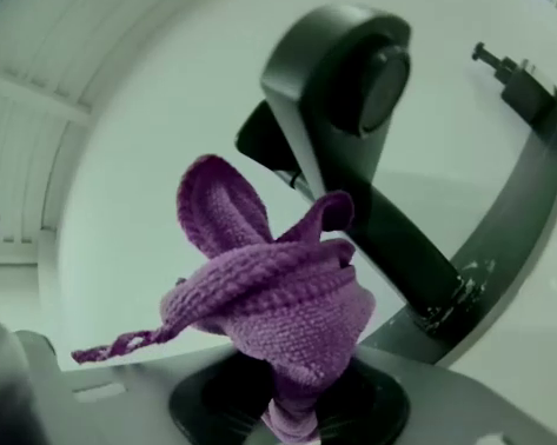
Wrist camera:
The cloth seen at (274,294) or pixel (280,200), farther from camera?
pixel (280,200)
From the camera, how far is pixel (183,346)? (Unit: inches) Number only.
10.2
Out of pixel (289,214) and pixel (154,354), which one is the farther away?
pixel (154,354)
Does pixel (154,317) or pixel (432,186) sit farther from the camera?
pixel (154,317)
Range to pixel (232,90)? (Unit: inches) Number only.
11.8
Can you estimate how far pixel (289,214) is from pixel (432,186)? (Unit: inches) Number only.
6.8
